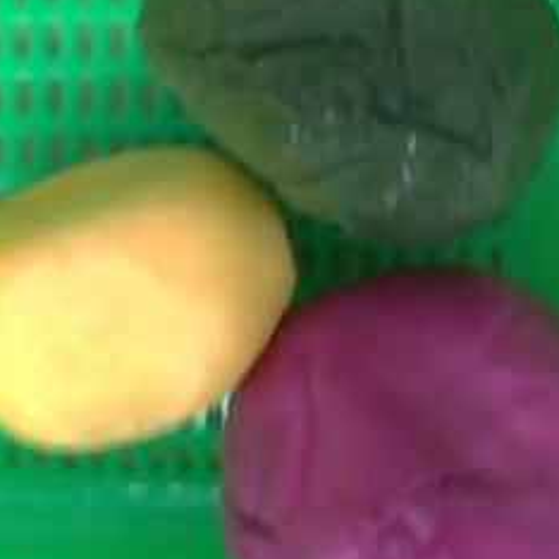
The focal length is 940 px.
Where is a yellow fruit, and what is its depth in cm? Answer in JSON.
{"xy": [120, 292], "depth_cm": 15.8}
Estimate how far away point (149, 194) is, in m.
0.164
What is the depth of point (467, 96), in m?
0.140
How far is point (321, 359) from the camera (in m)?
0.160
